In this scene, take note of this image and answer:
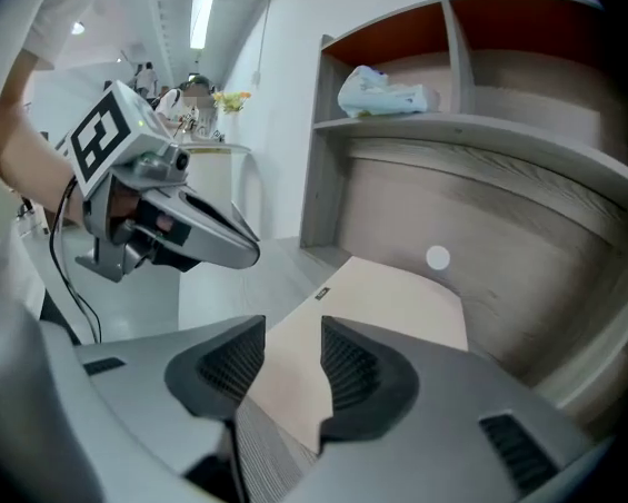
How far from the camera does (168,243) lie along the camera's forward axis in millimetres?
100

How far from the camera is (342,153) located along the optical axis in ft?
1.394

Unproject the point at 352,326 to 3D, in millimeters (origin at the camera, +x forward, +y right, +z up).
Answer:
(91, 22, -42)

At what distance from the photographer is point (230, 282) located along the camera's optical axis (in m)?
0.327

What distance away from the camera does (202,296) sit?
0.910 feet

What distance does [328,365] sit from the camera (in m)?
0.096

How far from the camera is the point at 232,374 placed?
68mm

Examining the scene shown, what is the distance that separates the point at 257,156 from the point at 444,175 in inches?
45.92

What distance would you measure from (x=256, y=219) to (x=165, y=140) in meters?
1.248

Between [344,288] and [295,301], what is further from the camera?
[295,301]

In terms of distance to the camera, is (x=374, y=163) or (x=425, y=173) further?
(x=374, y=163)

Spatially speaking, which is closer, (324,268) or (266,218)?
(324,268)

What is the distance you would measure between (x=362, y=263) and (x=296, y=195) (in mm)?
507

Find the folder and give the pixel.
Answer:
[387, 301]

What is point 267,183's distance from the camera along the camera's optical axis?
38.37 inches

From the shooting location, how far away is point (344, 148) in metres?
0.420

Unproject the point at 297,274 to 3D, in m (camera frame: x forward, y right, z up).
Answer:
(0.388, -0.038, -0.053)

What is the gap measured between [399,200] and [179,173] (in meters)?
0.404
